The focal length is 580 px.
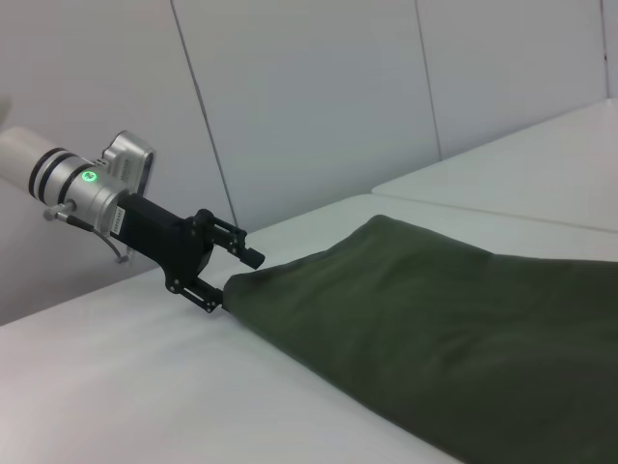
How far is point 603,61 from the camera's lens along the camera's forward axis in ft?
3.89

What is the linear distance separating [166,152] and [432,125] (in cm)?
47.9

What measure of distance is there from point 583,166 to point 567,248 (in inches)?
11.81

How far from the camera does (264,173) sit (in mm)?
943

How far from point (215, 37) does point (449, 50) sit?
0.42 meters

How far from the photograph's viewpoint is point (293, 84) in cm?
93.5

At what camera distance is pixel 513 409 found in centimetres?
34.6

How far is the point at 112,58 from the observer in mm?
816

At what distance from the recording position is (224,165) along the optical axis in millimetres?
913

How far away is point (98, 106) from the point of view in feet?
2.69

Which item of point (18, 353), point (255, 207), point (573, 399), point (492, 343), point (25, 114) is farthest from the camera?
point (255, 207)

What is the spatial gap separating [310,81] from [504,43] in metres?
0.40

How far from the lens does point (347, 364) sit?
1.438 ft

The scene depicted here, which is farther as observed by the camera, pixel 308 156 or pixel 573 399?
pixel 308 156

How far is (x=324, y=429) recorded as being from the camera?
0.38m

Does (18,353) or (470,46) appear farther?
(470,46)

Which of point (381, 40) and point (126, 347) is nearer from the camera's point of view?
point (126, 347)

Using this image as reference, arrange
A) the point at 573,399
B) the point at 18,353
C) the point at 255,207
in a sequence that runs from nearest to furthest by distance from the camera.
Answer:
the point at 573,399 < the point at 18,353 < the point at 255,207

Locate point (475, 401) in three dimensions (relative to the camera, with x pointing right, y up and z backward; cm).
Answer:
(9.8, -10.3, -36.1)

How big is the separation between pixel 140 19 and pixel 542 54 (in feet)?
2.44

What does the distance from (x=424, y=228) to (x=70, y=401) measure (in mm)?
414

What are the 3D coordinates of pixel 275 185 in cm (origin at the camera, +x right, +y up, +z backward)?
(-6.5, 7.8, -95.5)

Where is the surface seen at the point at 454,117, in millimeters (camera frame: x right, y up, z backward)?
(256, 212, -1079)
